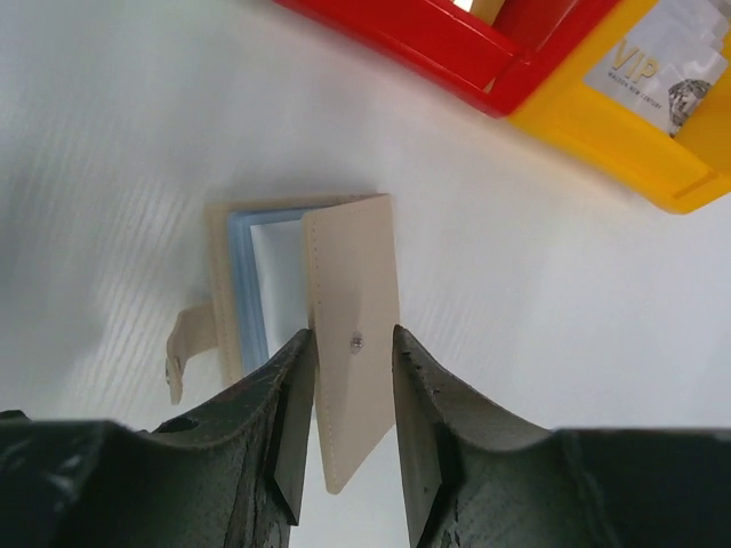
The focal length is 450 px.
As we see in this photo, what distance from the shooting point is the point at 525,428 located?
0.072 m

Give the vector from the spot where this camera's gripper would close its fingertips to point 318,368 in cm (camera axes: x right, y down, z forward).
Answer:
(-1.2, 1.1, 0.4)

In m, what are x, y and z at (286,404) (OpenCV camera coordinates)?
(-0.016, 0.026, 0.091)

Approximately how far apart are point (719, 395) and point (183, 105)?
378mm

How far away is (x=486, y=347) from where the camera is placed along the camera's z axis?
0.243 meters

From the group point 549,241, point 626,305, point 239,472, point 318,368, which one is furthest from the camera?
point 626,305

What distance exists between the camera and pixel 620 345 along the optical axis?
273 mm

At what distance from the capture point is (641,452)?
3.3 centimetres

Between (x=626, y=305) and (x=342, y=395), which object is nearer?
(x=342, y=395)

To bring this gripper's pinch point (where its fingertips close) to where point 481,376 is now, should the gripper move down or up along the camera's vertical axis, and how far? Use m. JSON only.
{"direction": "down", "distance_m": 0.034}

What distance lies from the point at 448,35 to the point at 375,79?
45 mm

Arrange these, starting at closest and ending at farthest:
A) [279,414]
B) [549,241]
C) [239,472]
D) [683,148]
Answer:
[239,472], [279,414], [683,148], [549,241]

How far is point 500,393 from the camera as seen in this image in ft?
0.826

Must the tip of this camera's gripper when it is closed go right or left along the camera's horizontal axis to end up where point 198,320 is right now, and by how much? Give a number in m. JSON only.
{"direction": "left", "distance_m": 0.068}

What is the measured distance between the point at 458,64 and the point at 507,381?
0.168 m

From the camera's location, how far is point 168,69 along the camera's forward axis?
0.176 metres

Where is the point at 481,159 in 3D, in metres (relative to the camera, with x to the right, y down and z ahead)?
(0.058, -0.059, 0.223)

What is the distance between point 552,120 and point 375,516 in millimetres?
217

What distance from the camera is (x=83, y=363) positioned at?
18.5 cm

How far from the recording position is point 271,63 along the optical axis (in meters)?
0.187

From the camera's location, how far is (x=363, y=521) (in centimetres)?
24.0

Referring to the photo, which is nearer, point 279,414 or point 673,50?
point 279,414

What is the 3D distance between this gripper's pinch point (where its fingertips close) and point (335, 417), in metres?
0.034

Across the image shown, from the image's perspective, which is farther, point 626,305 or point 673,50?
point 626,305

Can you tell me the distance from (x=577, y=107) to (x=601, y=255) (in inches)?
4.10

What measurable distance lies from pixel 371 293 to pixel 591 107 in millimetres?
120

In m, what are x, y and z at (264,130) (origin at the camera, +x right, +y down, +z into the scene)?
(-0.043, -0.063, 0.191)
